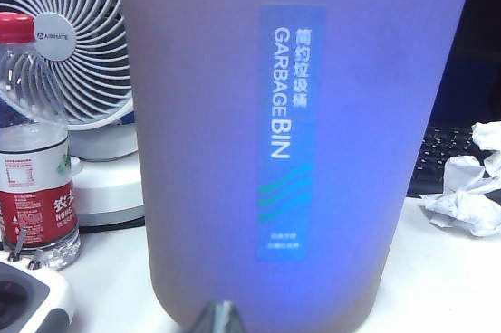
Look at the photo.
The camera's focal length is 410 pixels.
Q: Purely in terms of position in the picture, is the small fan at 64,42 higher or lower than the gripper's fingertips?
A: higher
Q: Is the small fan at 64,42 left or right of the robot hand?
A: left
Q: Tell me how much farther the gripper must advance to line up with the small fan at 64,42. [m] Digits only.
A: 0.328
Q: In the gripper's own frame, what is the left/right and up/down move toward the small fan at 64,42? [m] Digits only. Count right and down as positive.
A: (-0.183, 0.029)
